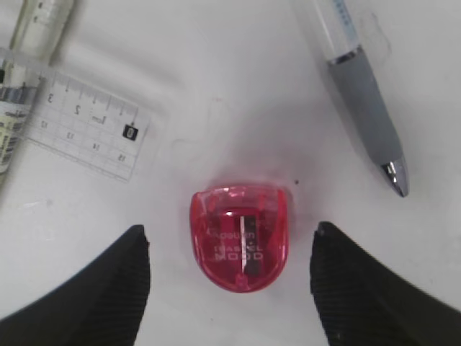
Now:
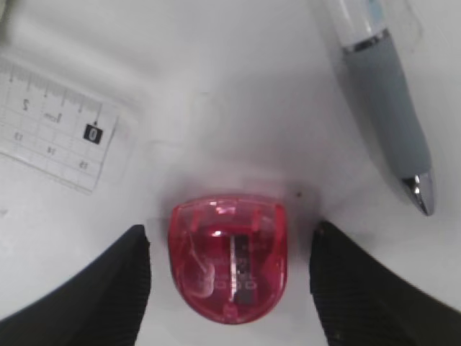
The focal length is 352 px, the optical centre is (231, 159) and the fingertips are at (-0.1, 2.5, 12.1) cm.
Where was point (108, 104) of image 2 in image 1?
[143, 109]
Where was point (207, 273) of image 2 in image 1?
[222, 246]
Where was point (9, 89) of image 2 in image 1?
[64, 97]
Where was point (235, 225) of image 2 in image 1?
[244, 206]
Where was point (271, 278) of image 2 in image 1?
[274, 251]
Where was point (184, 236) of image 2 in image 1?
[202, 216]
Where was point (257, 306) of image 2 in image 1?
[263, 276]
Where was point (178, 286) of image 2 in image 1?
[198, 260]
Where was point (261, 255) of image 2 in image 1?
[266, 231]
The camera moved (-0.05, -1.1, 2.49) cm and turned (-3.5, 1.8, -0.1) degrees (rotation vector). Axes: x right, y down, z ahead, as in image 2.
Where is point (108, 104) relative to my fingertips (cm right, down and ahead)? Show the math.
Same point in image 1: (143, 109)
Lens distortion: small
Corrected for the turn = (143, 109) rotated by (3.5, -1.8, 0.1) degrees = (130, 86)
Disparity in x = 130 - 108 = 22 px
Pixels from centre = 130 - 231 = -101 px
Depth = (focal length * move right - pixels from centre * move ahead) / disparity = (352 * (-0.05) - (-101) * 2.49) / 22 = (-17.6 - (-251.49)) / 22 = 233.89 / 22 = 10.6 cm
Right of the camera = (x - centre x) * depth / focal length = (108 - 231) * 10.6 / 352 = -3.7 cm
Down from the camera = (y - centre y) * depth / focal length = (104 - 159) * 10.6 / 352 = -1.7 cm
From the fingertips = (right, down, depth) - fingertips = (-3.7, -1.7, 10.6) - (-0.1, 2.5, 12.1) = (-3.6, -4.2, -1.5) cm
Between the fingers? no
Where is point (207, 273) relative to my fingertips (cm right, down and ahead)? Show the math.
Same point in image 1: (222, 246)
Lens distortion: small
Corrected for the turn = (222, 246) rotated by (3.5, -1.8, 0.1) degrees = (211, 224)
Disparity in y = 224 - 273 = -49 px
Pixels from centre = 224 - 159 = 65 px
Depth = (focal length * move down - pixels from centre * move ahead) / disparity = (352 * (-1.1) - 65 * 2.49) / (-49) = (-387.2 - 161.85) / (-49) = -549.05 / (-49) = 11.2 cm
Right of the camera = (x - centre x) * depth / focal length = (207 - 231) * 11.2 / 352 = -0.8 cm
Down from the camera = (y - centre y) * depth / focal length = (273 - 159) * 11.2 / 352 = 3.6 cm
From the fingertips = (right, down, depth) - fingertips = (-0.8, 3.6, 11.2) - (-0.1, 2.5, 12.1) = (-0.7, 1.1, -0.9) cm
Between the fingers? yes
